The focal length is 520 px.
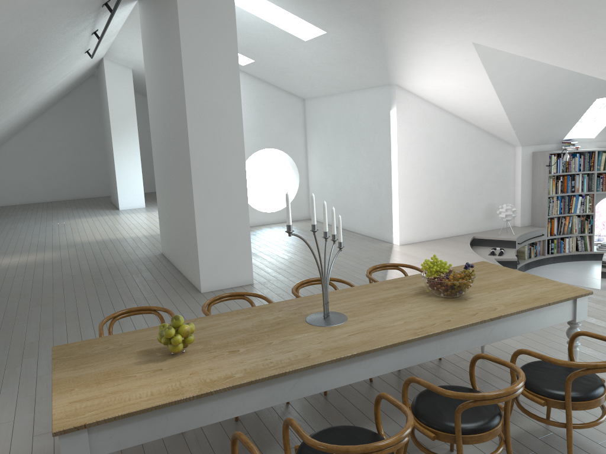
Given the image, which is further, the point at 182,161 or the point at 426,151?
the point at 426,151

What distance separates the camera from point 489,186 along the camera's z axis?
30.9 ft

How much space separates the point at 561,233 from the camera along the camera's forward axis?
31.7 ft

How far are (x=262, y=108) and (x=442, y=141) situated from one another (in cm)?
393

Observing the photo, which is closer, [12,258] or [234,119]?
[234,119]

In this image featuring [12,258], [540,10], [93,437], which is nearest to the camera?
[93,437]

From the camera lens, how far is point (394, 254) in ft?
26.6

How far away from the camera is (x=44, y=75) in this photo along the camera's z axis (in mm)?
8545

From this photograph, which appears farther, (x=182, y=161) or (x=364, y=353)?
(x=182, y=161)

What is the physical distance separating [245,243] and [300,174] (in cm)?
486

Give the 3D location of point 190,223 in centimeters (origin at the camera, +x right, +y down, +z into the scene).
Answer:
(-144, 15, 674)

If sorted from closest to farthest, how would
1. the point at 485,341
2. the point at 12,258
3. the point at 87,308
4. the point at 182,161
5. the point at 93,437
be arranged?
the point at 93,437
the point at 485,341
the point at 87,308
the point at 182,161
the point at 12,258

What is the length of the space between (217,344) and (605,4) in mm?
4201

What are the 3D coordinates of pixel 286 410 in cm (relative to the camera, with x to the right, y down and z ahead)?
(-12, 143, 376)

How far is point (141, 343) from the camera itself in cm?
307

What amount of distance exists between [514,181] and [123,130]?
10185 mm

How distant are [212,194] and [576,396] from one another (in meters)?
4.69

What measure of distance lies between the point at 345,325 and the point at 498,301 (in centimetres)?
107

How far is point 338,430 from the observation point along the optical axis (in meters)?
2.62

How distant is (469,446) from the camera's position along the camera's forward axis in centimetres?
324

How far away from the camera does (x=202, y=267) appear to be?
661cm

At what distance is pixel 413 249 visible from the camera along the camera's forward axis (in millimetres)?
8350

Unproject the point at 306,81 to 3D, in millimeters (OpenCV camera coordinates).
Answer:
(72, -2433, 9852)
